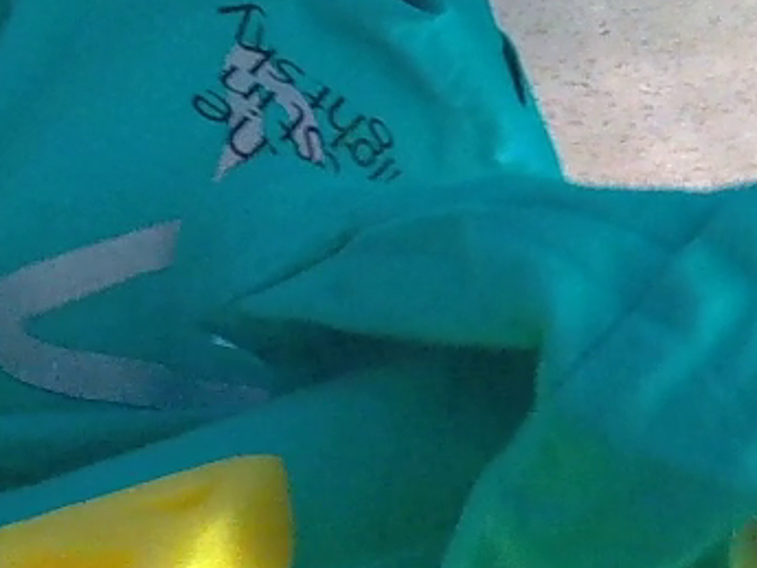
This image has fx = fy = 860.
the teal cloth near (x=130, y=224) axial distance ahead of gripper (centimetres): 12.9
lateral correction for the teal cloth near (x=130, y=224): left
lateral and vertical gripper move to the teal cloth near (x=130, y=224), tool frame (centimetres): 10.2 left, then 3.9 down
